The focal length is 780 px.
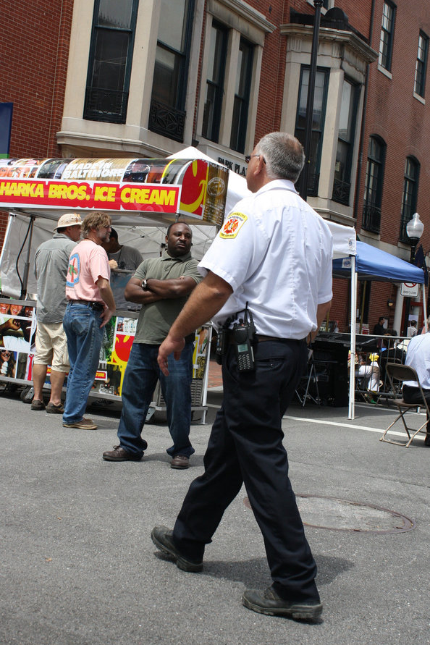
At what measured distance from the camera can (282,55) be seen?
20.4 m

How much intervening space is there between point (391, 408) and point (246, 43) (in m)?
10.0

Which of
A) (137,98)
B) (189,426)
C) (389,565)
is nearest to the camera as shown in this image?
(389,565)

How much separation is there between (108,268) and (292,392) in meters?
4.20

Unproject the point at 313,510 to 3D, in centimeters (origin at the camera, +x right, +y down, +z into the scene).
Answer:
(67, 128, 528)

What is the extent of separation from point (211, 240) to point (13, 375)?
3.92 meters

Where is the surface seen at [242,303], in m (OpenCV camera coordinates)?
(0.12, -0.08, 3.50)

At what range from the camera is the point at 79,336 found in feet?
24.3

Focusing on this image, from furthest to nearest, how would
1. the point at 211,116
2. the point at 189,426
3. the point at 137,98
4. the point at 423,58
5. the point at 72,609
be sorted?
the point at 423,58, the point at 211,116, the point at 137,98, the point at 189,426, the point at 72,609

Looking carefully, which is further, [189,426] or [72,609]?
[189,426]

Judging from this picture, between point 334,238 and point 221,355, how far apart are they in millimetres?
8341

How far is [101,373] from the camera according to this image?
29.2 ft

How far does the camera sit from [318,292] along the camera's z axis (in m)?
3.90

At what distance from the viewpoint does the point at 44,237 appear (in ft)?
39.5

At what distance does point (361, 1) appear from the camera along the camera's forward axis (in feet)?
77.1

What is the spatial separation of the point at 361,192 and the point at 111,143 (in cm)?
1156

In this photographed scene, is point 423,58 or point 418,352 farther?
point 423,58

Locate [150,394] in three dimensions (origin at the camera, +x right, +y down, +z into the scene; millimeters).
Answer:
(-515, 570, 6186)

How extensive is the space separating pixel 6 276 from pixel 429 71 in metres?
22.0

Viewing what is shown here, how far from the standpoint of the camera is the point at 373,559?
14.2ft

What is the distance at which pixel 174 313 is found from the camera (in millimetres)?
6381

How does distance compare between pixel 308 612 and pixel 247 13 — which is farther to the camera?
pixel 247 13

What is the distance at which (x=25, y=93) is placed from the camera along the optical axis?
45.2ft
